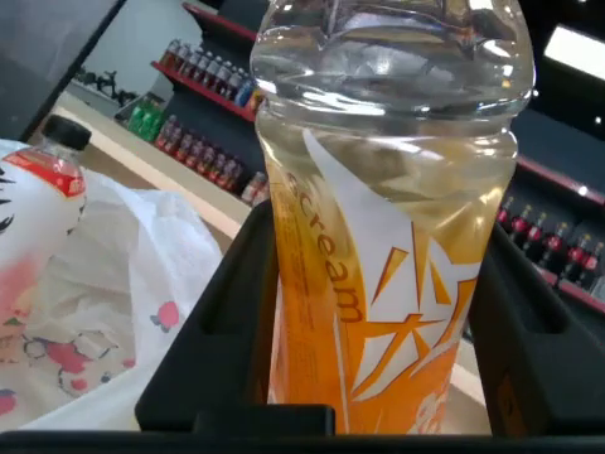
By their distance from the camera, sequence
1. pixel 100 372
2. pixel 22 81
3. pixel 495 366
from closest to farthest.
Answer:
pixel 495 366 < pixel 100 372 < pixel 22 81

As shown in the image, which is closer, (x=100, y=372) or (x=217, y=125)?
(x=100, y=372)

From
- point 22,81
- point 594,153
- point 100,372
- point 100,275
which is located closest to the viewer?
point 100,372

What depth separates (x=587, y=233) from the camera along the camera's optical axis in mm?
1631

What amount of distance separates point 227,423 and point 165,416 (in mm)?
10

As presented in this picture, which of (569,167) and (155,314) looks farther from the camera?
(569,167)

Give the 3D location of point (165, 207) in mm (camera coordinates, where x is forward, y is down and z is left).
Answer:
(384, -17, 122)

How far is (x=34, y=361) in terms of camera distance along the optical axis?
1.270 feet

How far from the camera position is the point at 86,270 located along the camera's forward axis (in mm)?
476

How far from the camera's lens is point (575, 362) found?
2.69 inches

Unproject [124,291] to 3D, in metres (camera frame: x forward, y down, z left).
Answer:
(0.492, 0.075, 0.203)

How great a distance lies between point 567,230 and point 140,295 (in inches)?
69.89

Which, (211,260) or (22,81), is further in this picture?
(22,81)

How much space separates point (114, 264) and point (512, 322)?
44.5cm

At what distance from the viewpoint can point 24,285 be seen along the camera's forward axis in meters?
0.344

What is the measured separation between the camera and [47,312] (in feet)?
1.478

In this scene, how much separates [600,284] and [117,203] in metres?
1.780

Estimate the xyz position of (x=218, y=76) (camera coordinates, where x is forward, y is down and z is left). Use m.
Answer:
(2.067, -0.737, 0.407)

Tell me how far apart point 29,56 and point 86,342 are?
40.9 cm

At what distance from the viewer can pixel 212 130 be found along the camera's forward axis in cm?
225.2

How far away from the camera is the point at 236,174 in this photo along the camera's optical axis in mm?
2111

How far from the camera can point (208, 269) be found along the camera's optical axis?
35.7cm

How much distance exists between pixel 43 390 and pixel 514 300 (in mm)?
399
